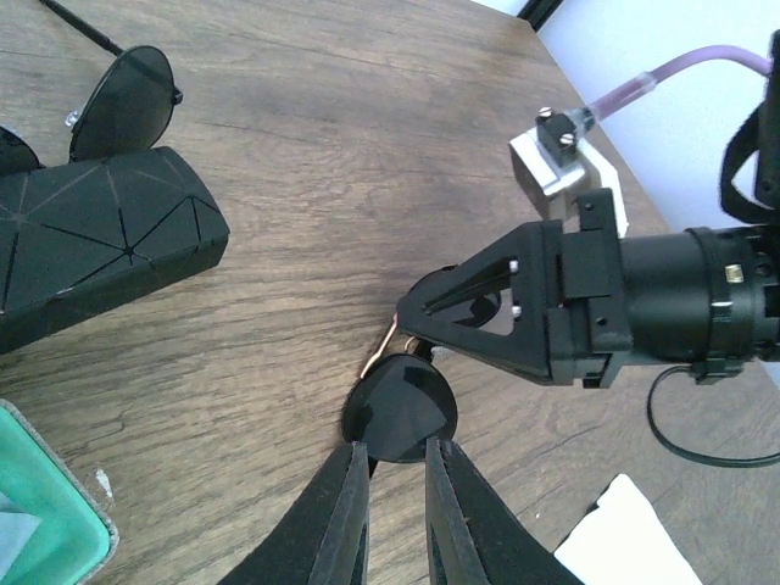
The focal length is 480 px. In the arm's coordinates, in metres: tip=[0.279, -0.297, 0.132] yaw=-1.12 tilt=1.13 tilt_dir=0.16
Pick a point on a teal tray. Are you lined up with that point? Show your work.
Teal tray: pixel (74, 541)
Spot straight below the gripper: (231, 547)
Error right in the image ≈ -0.052 m
Error up in the image ≈ -0.002 m
Image right, in the arm's axes = (cos(yaw), sin(yaw)) = (cos(-1.12), sin(-1.12)) = (0.436, -0.900)
Image up, in the arm's axes = (-sin(yaw), cos(yaw)) = (0.900, 0.436)
Move = error right × image right + error up × image up = -0.052 × (0.436, -0.900) + (-0.002) × (0.900, 0.436) = (-0.024, 0.046) m
Target = tip + move = (0.279, -0.297) + (-0.024, 0.046) = (0.255, -0.251) m
Length of the move = √((-0.024)² + 0.046²) = 0.052 m
Lined up (within 0.02 m)? 0.052 ≥ 0.02, so no
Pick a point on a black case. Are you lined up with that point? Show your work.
Black case: pixel (99, 234)
Spot straight below the gripper: (231, 547)
Error right in the image ≈ -0.078 m
Error up in the image ≈ 0.097 m
Image right, in the arm's axes = (cos(yaw), sin(yaw)) = (cos(-1.12), sin(-1.12)) = (0.436, -0.900)
Image up, in the arm's axes = (-sin(yaw), cos(yaw)) = (0.900, 0.436)
Move = error right × image right + error up × image up = -0.078 × (0.436, -0.900) + 0.097 × (0.900, 0.436) = (0.053, 0.112) m
Target = tip + move = (0.279, -0.297) + (0.053, 0.112) = (0.332, -0.185) m
Length of the move = √(0.053² + 0.112²) = 0.124 m
Lined up (within 0.02 m)? 0.124 ≥ 0.02, so no
